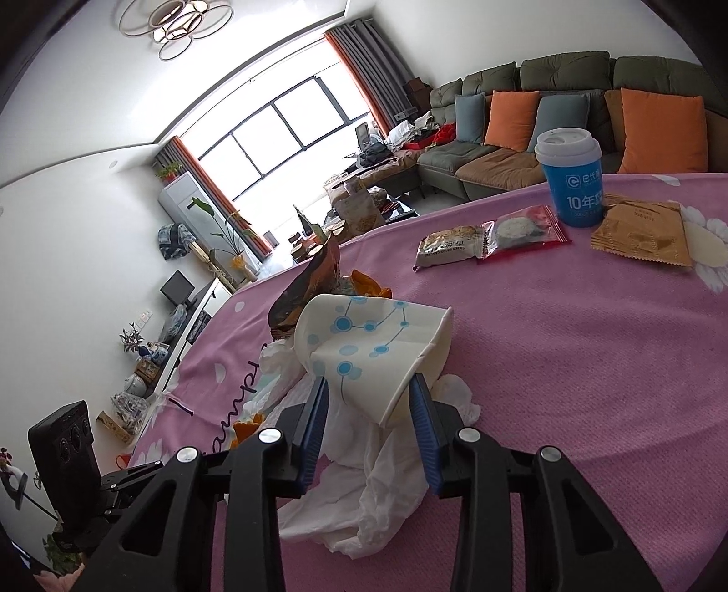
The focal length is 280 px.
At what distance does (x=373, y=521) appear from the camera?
93 millimetres

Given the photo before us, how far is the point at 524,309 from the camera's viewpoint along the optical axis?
0.157 m

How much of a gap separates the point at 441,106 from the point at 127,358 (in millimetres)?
3491

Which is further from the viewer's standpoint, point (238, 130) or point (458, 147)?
point (238, 130)

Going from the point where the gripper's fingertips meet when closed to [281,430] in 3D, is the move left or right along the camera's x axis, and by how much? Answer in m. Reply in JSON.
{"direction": "left", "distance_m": 0.027}

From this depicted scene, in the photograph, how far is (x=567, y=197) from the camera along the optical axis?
0.540ft

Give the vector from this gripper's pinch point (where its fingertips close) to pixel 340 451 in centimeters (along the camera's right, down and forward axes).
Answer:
(-1.6, 4.0, 1.4)

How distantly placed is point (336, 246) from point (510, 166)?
1.269 m

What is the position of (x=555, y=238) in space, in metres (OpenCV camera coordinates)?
(0.149, -0.060, 0.178)

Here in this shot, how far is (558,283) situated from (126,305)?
8.907 ft

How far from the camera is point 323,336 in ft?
0.498

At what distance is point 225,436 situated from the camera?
0.715 feet

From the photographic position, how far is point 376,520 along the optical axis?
0.093 metres

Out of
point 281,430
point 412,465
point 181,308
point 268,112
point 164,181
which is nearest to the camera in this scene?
point 281,430

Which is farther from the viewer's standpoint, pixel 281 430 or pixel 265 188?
pixel 265 188

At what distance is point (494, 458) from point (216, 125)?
4905 mm

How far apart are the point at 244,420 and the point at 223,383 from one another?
0.290ft

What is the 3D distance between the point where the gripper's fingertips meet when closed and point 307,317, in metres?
0.057

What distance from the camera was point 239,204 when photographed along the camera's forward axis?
4367mm

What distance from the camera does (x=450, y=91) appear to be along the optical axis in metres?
1.755

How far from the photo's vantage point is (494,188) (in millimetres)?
1070

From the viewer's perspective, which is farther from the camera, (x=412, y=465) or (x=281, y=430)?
(x=412, y=465)

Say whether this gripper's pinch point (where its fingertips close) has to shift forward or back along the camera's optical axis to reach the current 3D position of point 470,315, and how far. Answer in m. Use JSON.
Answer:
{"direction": "forward", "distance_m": 0.050}

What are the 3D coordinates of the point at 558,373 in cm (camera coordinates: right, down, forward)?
(9.9, 3.0, 11.8)

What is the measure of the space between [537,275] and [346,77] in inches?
204.64

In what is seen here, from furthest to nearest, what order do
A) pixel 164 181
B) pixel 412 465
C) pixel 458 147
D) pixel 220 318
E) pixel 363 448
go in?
1. pixel 164 181
2. pixel 458 147
3. pixel 220 318
4. pixel 363 448
5. pixel 412 465

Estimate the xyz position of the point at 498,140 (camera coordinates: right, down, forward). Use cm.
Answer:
(79.1, -104.5, 130.0)
